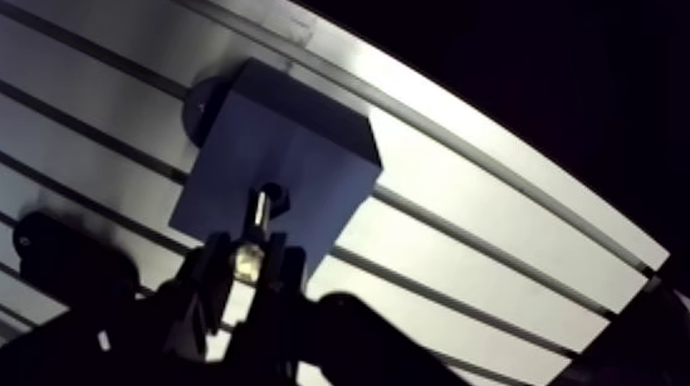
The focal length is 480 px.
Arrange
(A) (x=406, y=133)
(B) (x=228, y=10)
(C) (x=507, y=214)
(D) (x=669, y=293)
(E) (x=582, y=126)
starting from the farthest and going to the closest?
(D) (x=669, y=293) > (E) (x=582, y=126) > (C) (x=507, y=214) > (A) (x=406, y=133) > (B) (x=228, y=10)

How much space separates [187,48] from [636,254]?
0.348 m

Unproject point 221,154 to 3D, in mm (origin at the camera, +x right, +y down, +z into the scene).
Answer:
(-53, -17, 203)

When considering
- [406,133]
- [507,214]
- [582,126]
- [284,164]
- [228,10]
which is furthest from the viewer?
[582,126]

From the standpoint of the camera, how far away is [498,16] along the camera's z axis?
1.042 meters

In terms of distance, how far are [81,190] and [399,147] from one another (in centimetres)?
20.6

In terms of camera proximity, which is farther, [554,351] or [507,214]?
[554,351]

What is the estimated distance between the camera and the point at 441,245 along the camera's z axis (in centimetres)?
31.2

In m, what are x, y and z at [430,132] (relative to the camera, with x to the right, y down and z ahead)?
(0.051, -0.036, 0.283)

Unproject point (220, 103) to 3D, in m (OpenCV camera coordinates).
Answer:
(-0.066, -0.048, 0.249)

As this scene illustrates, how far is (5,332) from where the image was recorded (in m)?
0.338

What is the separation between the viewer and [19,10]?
23.1cm

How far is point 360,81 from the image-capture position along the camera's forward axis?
0.265 meters

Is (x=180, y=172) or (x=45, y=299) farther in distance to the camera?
(x=45, y=299)

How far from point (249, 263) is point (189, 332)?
51mm

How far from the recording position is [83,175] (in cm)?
27.8

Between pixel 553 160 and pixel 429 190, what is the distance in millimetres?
86

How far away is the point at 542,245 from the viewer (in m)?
0.316

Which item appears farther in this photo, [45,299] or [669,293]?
[669,293]

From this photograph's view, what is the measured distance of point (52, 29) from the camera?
239 mm

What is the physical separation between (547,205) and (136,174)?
27.0cm

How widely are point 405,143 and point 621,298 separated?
0.236 metres

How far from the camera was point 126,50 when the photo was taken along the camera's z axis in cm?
24.4
